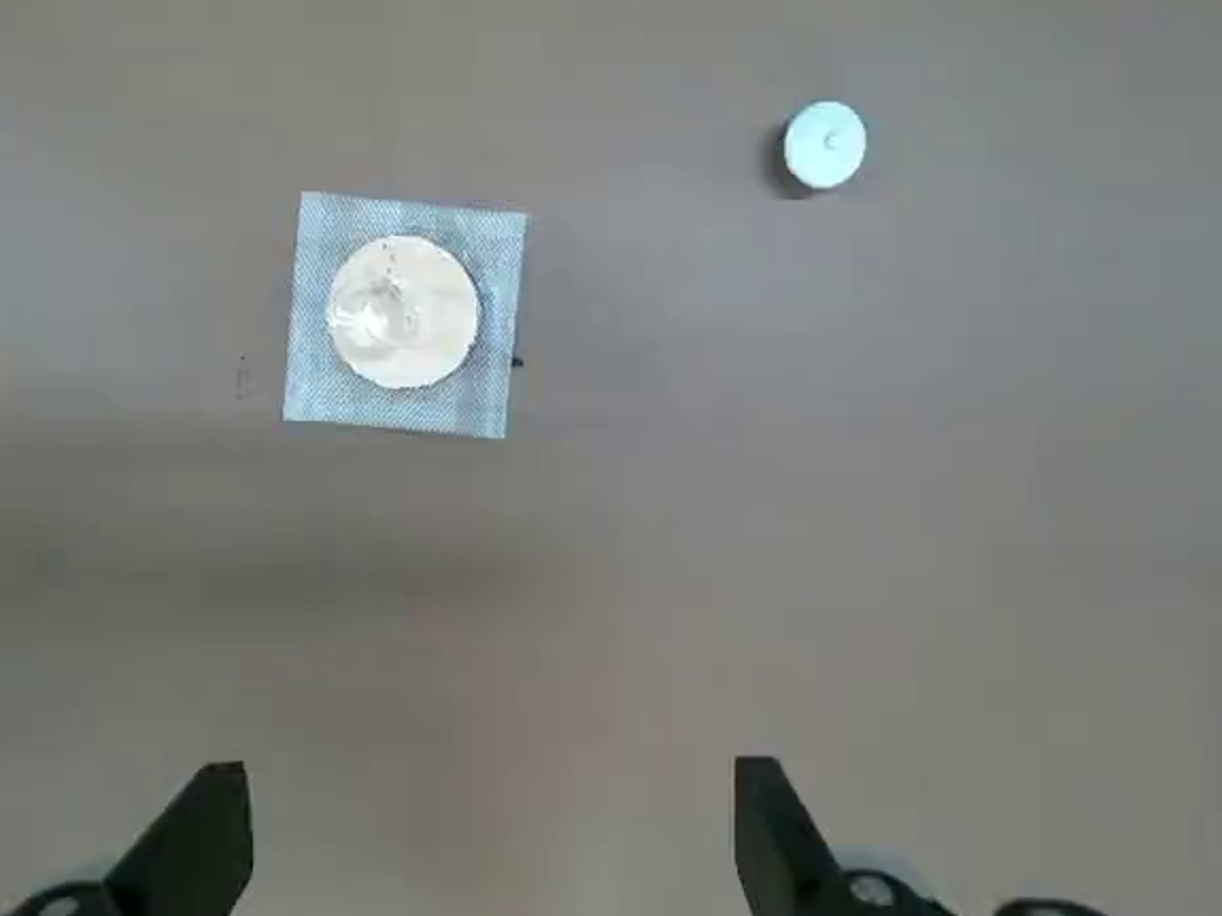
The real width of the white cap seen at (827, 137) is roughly 5 cm.
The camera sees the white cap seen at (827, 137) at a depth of 52 cm.
